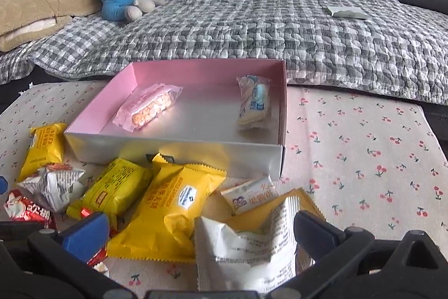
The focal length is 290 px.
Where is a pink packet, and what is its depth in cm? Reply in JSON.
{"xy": [134, 114], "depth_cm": 36.7}
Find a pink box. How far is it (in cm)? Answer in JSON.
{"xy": [195, 131], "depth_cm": 36.6}
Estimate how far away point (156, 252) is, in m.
0.208
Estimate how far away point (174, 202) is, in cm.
22.5
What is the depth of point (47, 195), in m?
0.264
